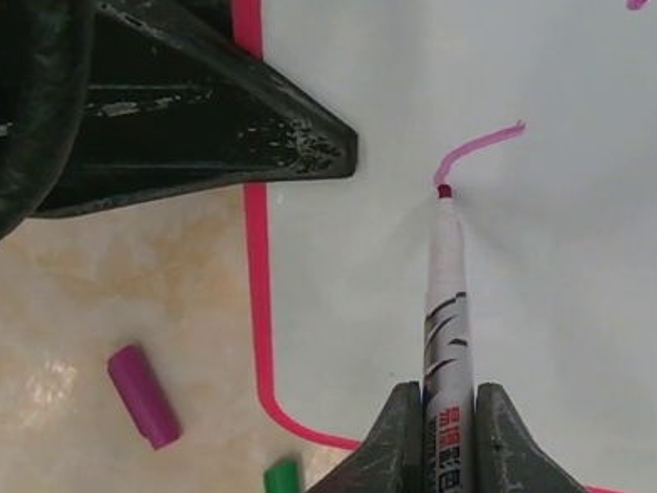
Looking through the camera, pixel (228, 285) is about 30.6 centimetres away.
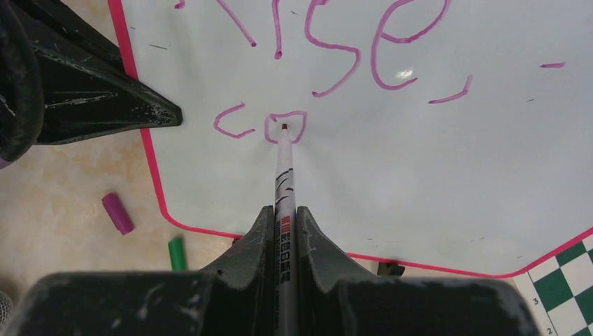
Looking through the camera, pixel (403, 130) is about 18.2 centimetres away.
